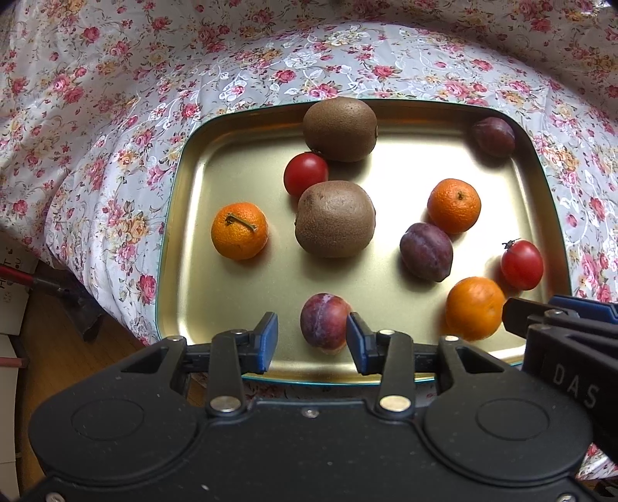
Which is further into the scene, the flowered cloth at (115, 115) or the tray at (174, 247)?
The flowered cloth.
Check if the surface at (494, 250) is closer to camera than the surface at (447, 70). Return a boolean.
True
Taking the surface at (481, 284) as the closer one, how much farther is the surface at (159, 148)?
11.5 centimetres.
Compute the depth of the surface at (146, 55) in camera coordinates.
30.9 centimetres.
